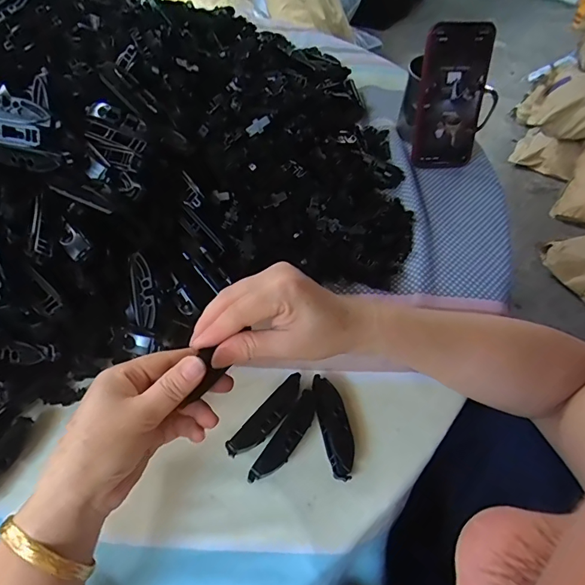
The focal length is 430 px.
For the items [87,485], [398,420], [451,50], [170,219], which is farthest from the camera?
[451,50]

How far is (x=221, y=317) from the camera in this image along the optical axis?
0.292 m

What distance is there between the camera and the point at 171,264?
0.401 metres

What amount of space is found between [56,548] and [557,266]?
1.696m

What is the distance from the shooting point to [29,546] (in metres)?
0.220

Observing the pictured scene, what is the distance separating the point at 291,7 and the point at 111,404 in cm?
227.1

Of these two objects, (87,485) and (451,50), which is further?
(451,50)

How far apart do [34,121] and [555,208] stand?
77.99 inches

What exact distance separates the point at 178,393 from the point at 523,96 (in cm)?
274.6

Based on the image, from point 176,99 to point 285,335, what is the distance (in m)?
0.288

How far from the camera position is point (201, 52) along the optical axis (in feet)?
1.645

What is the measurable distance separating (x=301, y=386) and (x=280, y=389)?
0.063 feet

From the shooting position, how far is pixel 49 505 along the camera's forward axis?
0.228 metres

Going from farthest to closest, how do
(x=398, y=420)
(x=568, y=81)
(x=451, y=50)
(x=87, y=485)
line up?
(x=568, y=81), (x=451, y=50), (x=398, y=420), (x=87, y=485)

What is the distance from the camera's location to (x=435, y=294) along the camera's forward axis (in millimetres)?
425

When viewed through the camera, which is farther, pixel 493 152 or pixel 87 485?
pixel 493 152

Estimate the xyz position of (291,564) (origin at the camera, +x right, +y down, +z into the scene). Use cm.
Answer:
(-0.1, 17.8, 28.2)

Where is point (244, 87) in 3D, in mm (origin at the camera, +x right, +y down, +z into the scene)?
(-53, -226, 476)

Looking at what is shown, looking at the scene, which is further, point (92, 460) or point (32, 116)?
point (32, 116)

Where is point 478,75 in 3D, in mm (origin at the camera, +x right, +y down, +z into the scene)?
(220, -258, 511)

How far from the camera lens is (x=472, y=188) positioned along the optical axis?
538 mm

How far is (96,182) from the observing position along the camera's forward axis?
14.24 inches

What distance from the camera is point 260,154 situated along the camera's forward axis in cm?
43.5
